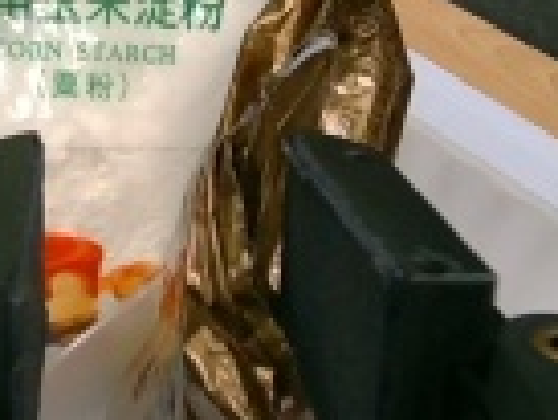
Comparing the point at <217, 55> with the point at <543, 34>, the nearer to the camera is the point at <217, 55>.
From where the picture was taken, the point at <2, 95> is about 213mm away.
Depth-wise, the point at <128, 132> exceeds the point at <417, 377> by 146mm.
For the point at <87, 364> versus the point at <547, 417>, the deeper object is the point at <87, 364>.
The point at <128, 132> and the point at <2, 95> sit about 34mm from each other.
